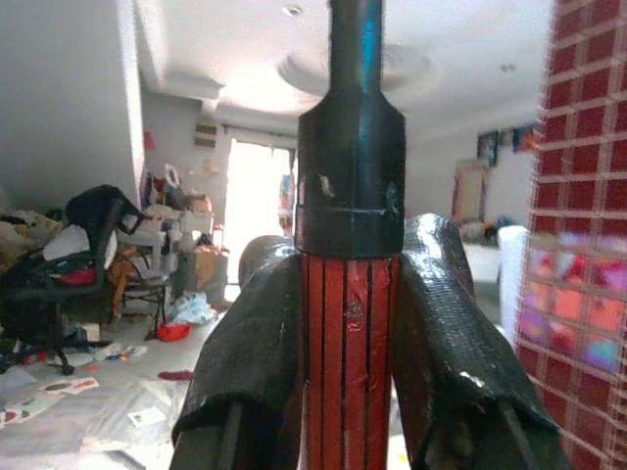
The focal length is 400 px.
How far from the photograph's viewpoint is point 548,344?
1.766ft

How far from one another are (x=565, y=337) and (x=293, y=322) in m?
0.57

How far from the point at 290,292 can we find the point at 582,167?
0.57 metres

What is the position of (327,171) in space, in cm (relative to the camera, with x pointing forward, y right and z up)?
(7.5, 0.2, 1.1)

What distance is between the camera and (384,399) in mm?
85

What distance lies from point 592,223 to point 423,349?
55.2 cm

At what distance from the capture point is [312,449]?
9.0cm

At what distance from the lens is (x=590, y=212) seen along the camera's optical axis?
50.6cm

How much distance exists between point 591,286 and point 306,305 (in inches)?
21.45

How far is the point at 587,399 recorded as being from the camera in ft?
1.58

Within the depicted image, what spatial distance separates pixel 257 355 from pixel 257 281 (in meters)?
0.02

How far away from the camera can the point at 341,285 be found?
0.252ft

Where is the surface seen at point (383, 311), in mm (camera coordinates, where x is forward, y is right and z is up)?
(78, 13, -16)

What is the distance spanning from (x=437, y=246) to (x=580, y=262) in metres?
0.53

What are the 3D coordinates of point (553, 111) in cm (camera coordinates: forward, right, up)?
(56.5, 33.5, 17.2)

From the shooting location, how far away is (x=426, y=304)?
6.9cm

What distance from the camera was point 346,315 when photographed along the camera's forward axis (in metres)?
0.08

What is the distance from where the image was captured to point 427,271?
0.253 feet

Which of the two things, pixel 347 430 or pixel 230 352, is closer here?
pixel 230 352
